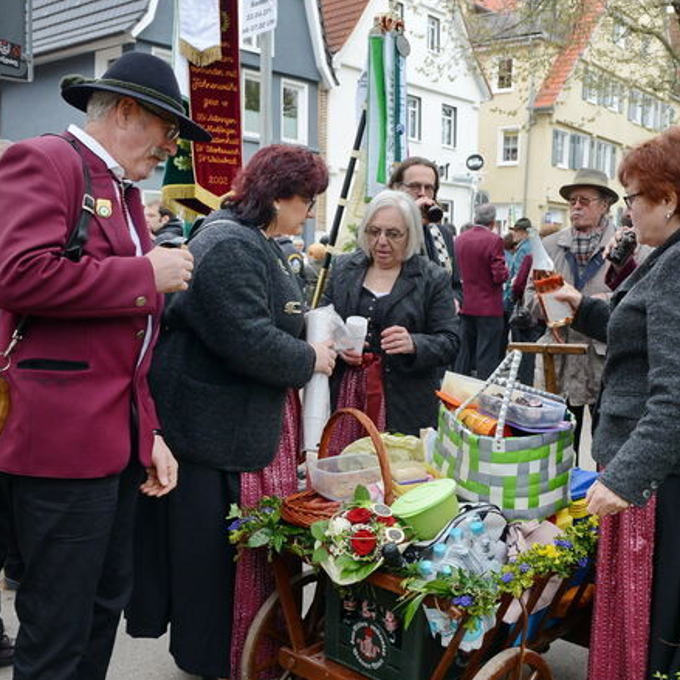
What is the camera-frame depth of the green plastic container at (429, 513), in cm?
235.2
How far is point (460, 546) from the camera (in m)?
2.285
